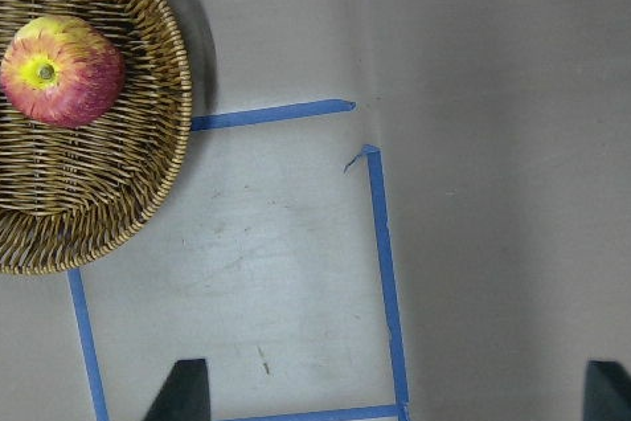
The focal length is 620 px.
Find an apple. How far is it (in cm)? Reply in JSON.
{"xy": [60, 66], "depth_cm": 37.4}
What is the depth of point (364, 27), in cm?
42.5
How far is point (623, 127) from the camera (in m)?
0.431
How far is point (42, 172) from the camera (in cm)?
44.6
